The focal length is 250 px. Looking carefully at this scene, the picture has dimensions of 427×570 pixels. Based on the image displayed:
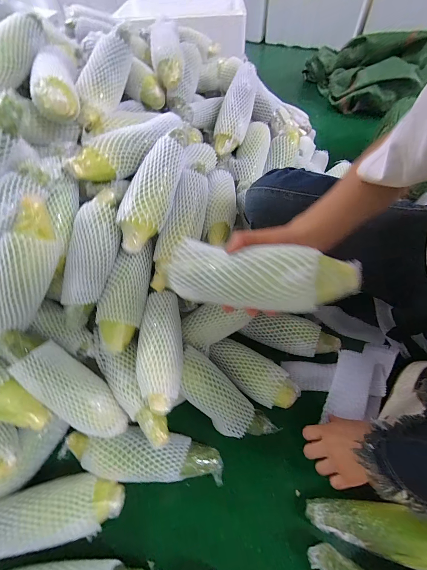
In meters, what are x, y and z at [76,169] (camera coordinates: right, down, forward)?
(-0.230, -0.195, 0.429)

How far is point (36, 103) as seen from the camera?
444mm

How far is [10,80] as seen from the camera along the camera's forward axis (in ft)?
1.538

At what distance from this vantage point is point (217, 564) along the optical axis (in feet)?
1.232

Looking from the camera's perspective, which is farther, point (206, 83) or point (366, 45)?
point (366, 45)

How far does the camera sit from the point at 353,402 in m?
0.457

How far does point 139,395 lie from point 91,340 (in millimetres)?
130

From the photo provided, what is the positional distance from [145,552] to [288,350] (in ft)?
1.302

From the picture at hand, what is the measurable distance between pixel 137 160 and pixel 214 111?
0.941 ft

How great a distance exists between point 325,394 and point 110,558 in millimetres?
427

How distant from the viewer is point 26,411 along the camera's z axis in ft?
1.208

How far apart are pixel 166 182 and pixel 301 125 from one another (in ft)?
2.362

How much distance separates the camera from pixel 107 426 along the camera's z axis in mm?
395

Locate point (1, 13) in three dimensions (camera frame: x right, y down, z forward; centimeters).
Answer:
(-46.7, -59.7, 56.1)

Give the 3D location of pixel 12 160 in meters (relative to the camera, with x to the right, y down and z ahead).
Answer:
(-0.292, -0.180, 0.369)

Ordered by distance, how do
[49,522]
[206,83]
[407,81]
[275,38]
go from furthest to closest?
1. [275,38]
2. [407,81]
3. [206,83]
4. [49,522]

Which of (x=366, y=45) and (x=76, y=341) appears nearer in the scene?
(x=76, y=341)

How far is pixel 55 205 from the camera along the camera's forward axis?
1.395 feet

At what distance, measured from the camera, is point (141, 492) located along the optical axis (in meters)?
0.423

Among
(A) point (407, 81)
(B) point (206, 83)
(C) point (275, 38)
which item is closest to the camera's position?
(B) point (206, 83)

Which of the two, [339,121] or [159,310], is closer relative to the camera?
[159,310]

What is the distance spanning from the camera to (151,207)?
42.0 cm

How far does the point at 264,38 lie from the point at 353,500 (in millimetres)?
2560
